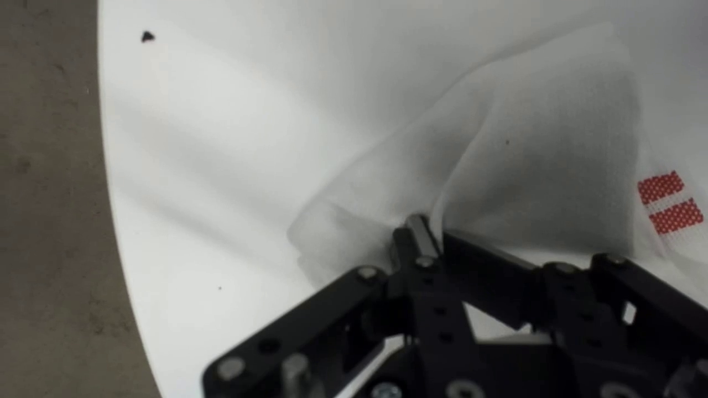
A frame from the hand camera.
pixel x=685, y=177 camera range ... 0.155 m.
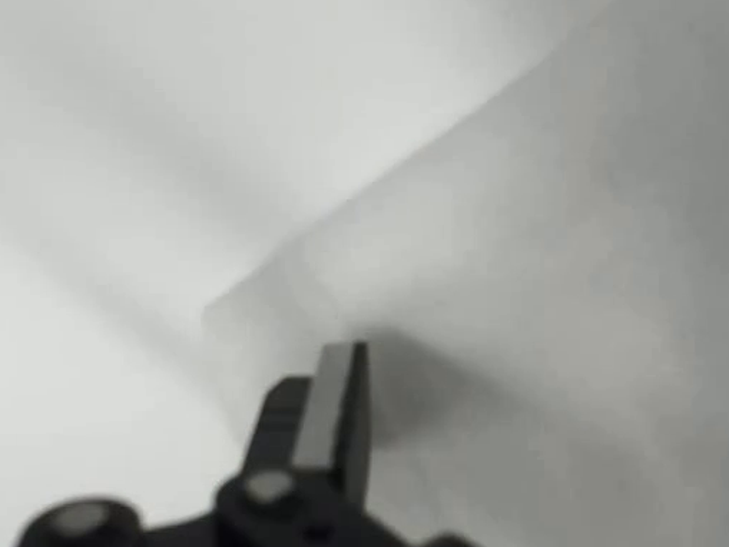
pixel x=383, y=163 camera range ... 0.177 m.
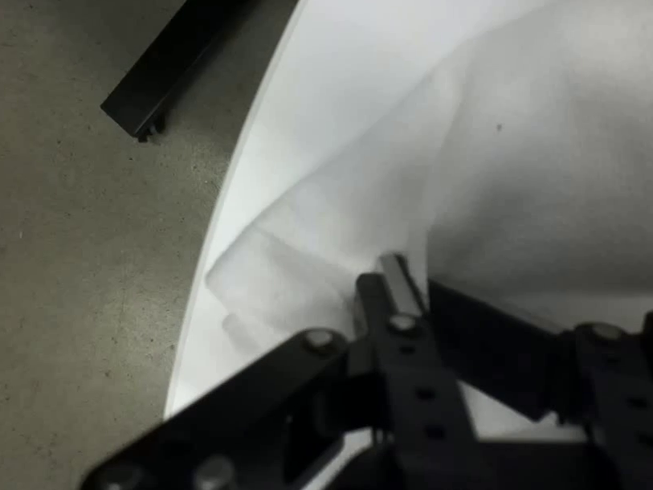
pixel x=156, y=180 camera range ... 0.939 m.
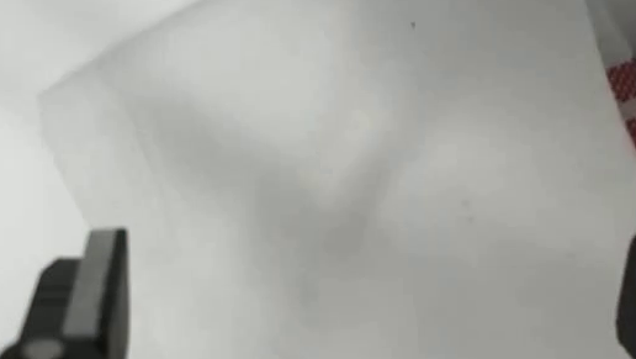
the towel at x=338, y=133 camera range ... 0.252 m.
